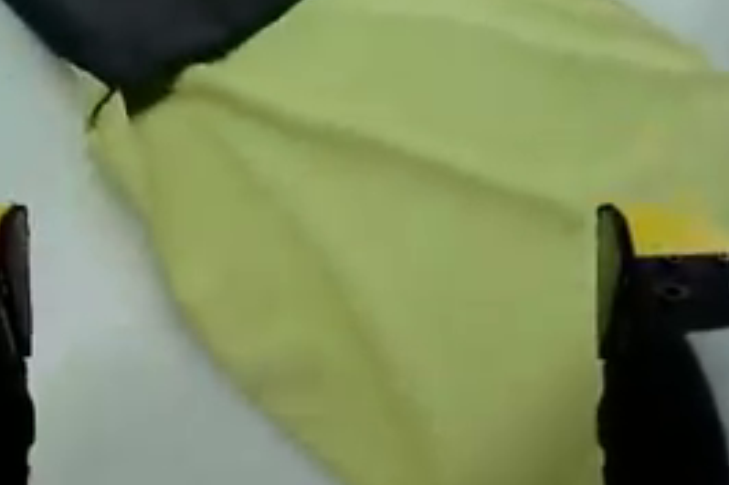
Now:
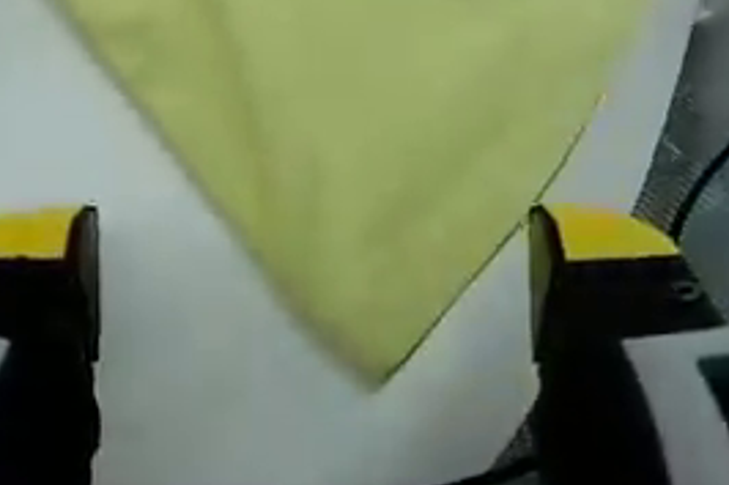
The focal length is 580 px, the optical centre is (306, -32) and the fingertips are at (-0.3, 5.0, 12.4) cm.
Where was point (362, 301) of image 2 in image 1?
out of view
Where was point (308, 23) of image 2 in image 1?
[455, 324]
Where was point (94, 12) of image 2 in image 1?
[242, 350]
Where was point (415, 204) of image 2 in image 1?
[563, 479]
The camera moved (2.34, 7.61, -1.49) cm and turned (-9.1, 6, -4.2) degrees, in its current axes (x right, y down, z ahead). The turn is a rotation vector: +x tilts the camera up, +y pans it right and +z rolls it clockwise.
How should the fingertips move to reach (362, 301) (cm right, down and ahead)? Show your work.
Match in image 1: out of view, so can't triangulate
Estimated depth ≈ 13.7 cm
Right of the camera ≈ 1.5 cm
Down from the camera ≈ 9.0 cm
Offset = (right, down, depth) - fingertips = (1.5, 9.0, 13.7) - (-0.3, 5.0, 12.4) = (1.8, 4.0, 1.3) cm
Between the fingers? no
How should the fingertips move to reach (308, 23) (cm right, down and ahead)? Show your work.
Match in image 1: (455, 324)
Lens distortion: too large to triangulate
Estimated depth ≈ 20.2 cm
Right of the camera = (x - centre x) * depth / focal length = (308 - 306) * 20.2 / 580 = 0.1 cm
Down from the camera = (y - centre y) * depth / focal length = (23 - (-32)) * 20.2 / 580 = 1.9 cm
Offset = (right, down, depth) - fingertips = (0.1, 1.9, 20.2) - (-0.3, 5.0, 12.4) = (0.4, -3.1, 7.8) cm
Between the fingers? no
